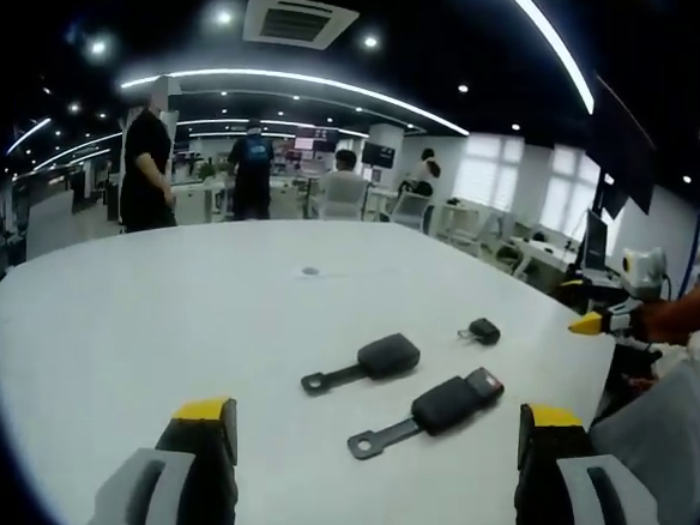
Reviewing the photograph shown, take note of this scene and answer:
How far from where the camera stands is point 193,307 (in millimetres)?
395

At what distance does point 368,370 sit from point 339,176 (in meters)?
2.90

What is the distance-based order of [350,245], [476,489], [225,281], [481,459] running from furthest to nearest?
1. [350,245]
2. [225,281]
3. [481,459]
4. [476,489]

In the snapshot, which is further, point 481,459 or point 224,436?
point 481,459

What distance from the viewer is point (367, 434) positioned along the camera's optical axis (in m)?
0.21

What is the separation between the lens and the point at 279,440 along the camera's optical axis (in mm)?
197

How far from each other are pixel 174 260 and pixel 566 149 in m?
5.45

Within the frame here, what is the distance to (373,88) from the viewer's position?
3.81 meters

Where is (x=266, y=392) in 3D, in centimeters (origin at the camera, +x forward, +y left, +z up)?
(25.6, 10.0, -14.7)

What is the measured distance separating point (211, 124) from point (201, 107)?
0.49m

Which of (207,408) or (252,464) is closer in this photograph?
(207,408)

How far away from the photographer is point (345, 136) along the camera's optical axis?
6.15 m

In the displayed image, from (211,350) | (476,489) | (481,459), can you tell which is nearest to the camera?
(476,489)

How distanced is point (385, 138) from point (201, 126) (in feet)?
14.65

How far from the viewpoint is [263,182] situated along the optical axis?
9.884ft

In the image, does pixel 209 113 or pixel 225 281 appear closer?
pixel 225 281

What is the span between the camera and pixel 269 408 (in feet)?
0.77

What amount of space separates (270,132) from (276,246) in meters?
5.19

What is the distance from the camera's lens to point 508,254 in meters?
2.92

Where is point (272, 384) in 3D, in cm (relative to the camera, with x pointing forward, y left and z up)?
(26.9, 9.5, -14.2)

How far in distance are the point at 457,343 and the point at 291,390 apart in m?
0.29

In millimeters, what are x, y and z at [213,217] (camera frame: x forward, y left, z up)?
(3175, 1906, 660)

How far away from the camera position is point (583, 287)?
283 millimetres
